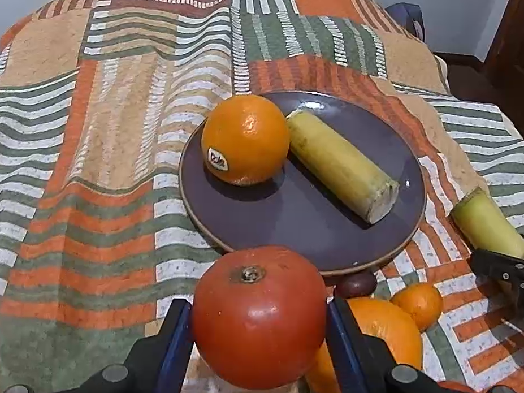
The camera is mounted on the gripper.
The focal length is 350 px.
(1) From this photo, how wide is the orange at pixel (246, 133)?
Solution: 6 cm
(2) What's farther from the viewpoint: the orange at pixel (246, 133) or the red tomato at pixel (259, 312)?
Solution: the orange
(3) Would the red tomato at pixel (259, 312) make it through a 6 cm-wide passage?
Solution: yes
